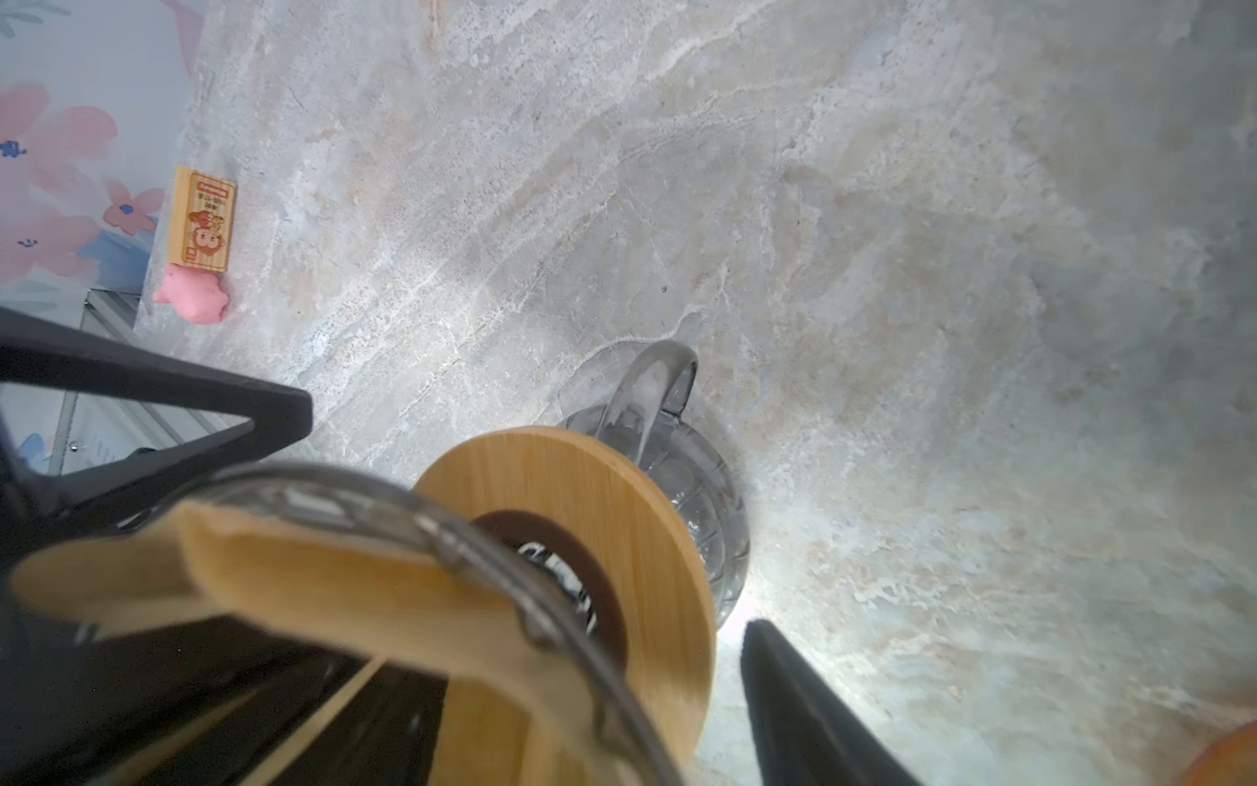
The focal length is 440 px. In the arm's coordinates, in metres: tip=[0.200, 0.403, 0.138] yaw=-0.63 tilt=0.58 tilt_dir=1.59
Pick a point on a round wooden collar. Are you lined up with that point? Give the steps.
Round wooden collar: at (552, 473)
Going straight down, the gripper lands at: (615, 608)
Offset right in the picture ≈ -0.017 m
Offset up in the picture ≈ 0.031 m
Picture right, in the arm's axes = (cos(yaw), sin(yaw)) = (cos(-0.63), sin(-0.63)) = (0.808, -0.589)
Picture up, in the arm's axes = (-sin(yaw), cos(yaw)) = (0.589, 0.808)
Move = offset right × picture right + offset up × picture up = -0.017 × (0.808, -0.589) + 0.031 × (0.589, 0.808) = (0.005, 0.035) m
Goal = tip + move = (0.200, 0.403) + (0.005, 0.035) = (0.205, 0.438) m
Length of the move = √(0.005² + 0.035²) = 0.035 m
Lined up (within 0.02 m)? 0.035 ≥ 0.02, so no
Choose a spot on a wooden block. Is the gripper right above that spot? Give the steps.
Wooden block: at (203, 211)
Going straight down, the gripper lands at: (615, 608)
Offset right in the picture ≈ -0.328 m
Offset up in the picture ≈ 0.166 m
Picture right, in the arm's axes = (cos(yaw), sin(yaw)) = (cos(-0.63), sin(-0.63)) = (0.808, -0.589)
Picture up, in the arm's axes = (-sin(yaw), cos(yaw)) = (0.589, 0.808)
Move = offset right × picture right + offset up × picture up = -0.328 × (0.808, -0.589) + 0.166 × (0.589, 0.808) = (-0.167, 0.327) m
Goal = tip + move = (0.200, 0.403) + (-0.167, 0.327) = (0.033, 0.730) m
Length of the move = √((-0.167)² + 0.327²) = 0.367 m
Lined up (within 0.02 m)? 0.367 ≥ 0.02, so no
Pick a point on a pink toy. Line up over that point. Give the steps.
Pink toy: at (190, 290)
Going straight down, the gripper lands at: (615, 608)
Offset right in the picture ≈ -0.343 m
Offset up in the picture ≈ 0.116 m
Picture right, in the arm's axes = (cos(yaw), sin(yaw)) = (cos(-0.63), sin(-0.63)) = (0.808, -0.589)
Picture up, in the arm's axes = (-sin(yaw), cos(yaw)) = (0.589, 0.808)
Move = offset right × picture right + offset up × picture up = -0.343 × (0.808, -0.589) + 0.116 × (0.589, 0.808) = (-0.209, 0.296) m
Goal = tip + move = (0.200, 0.403) + (-0.209, 0.296) = (-0.009, 0.699) m
Length of the move = √((-0.209)² + 0.296²) = 0.362 m
Lined up before the move (within 0.02 m)? 0.362 ≥ 0.02, so no
